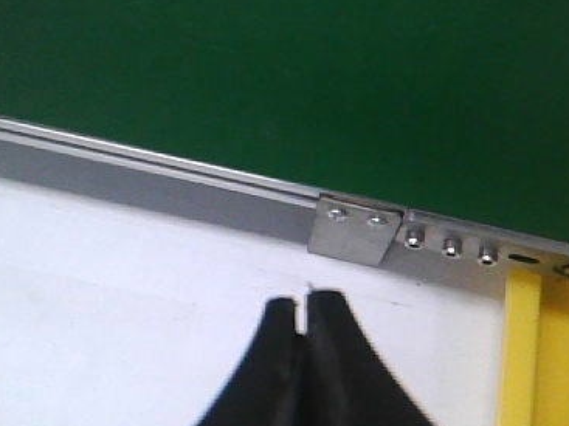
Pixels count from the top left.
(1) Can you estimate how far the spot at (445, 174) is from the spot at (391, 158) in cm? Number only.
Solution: 2.2
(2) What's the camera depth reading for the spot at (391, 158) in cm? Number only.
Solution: 29.4
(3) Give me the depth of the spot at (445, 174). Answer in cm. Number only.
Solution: 29.3
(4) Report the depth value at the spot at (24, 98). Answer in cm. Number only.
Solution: 29.5
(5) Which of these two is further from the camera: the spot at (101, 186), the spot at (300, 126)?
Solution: spot at (101, 186)
